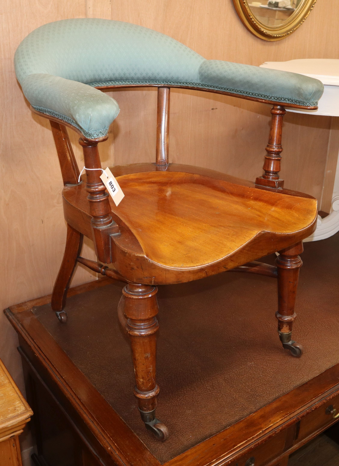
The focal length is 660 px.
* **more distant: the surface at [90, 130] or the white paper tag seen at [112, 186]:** The white paper tag seen at [112, 186].
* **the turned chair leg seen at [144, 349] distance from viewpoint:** 1.31m.
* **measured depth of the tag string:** 1.23m.
